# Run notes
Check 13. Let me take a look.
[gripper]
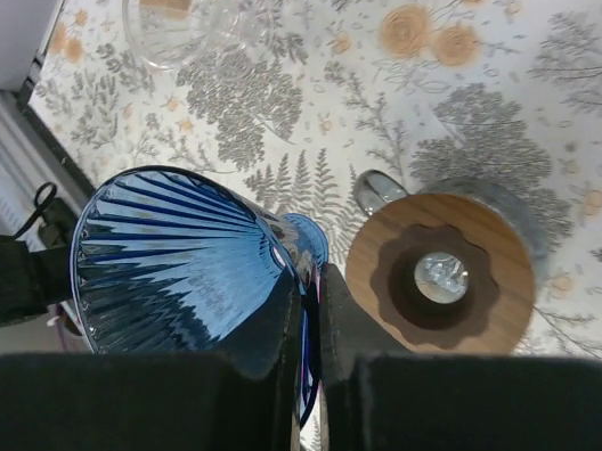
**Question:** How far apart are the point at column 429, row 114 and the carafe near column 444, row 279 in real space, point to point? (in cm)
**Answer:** 13.8 centimeters.

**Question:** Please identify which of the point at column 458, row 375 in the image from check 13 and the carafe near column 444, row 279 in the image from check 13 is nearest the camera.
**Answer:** The point at column 458, row 375 in the image from check 13.

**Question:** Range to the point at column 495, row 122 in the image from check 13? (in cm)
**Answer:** 30.7 centimeters.

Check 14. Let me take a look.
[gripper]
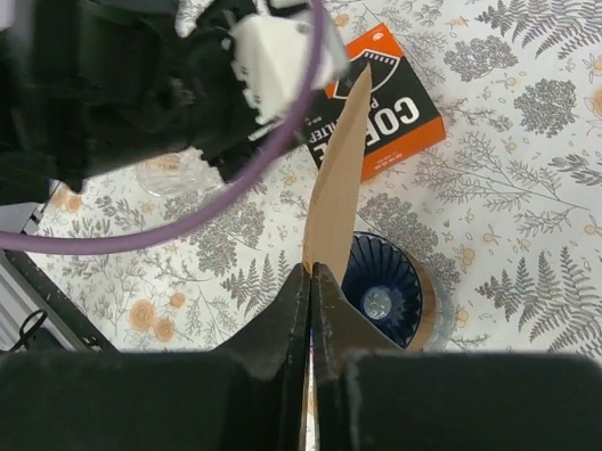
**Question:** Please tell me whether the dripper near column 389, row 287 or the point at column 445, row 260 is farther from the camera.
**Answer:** The point at column 445, row 260.

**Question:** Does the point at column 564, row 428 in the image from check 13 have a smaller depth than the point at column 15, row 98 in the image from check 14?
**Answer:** Yep.

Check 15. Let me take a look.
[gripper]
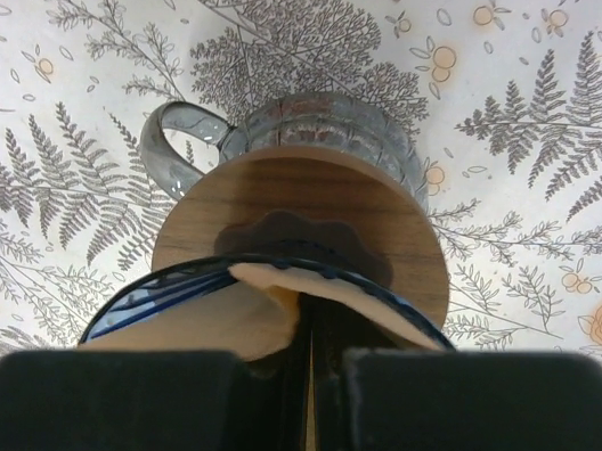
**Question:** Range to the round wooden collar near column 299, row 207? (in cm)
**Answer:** 13.4 centimeters.

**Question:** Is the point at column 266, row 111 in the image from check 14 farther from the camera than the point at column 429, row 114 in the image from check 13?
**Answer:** Nope.

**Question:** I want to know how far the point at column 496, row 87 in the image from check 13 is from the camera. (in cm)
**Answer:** 30.4 centimeters.

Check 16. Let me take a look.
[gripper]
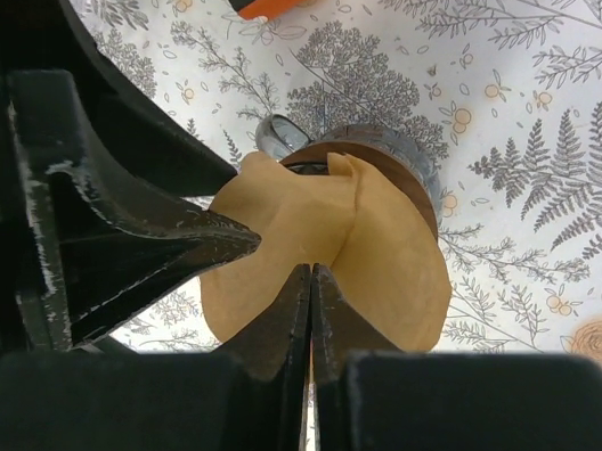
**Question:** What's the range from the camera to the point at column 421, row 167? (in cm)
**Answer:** 31.5 centimeters.

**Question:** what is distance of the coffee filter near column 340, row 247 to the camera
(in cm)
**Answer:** 17.0 centimeters.

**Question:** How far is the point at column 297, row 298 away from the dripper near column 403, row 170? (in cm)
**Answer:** 13.1 centimeters.

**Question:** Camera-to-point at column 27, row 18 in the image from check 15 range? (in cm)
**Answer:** 22.4 centimeters.

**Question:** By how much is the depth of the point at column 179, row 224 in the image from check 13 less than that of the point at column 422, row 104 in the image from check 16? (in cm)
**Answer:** 13.5 centimeters.

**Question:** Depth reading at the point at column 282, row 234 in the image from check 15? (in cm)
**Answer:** 13.5 centimeters.

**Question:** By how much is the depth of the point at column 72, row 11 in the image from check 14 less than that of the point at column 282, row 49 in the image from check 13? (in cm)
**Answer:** 19.3 centimeters.

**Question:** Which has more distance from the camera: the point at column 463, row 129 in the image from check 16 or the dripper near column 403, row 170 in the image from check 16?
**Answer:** The point at column 463, row 129 in the image from check 16.

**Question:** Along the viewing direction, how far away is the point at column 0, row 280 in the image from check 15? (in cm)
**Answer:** 30.2 centimeters.

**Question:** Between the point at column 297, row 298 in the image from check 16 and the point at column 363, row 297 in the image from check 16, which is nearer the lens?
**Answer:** The point at column 297, row 298 in the image from check 16.

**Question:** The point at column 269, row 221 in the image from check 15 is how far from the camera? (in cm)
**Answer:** 13.6 centimeters.

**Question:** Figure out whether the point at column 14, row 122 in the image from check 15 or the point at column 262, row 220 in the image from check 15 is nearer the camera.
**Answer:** The point at column 262, row 220 in the image from check 15.

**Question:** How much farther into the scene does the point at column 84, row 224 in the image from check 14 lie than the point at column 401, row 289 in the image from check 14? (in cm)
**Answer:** 31.0 centimeters.

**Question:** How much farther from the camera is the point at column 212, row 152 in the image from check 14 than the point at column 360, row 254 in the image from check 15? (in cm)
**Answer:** 20.6 centimeters.

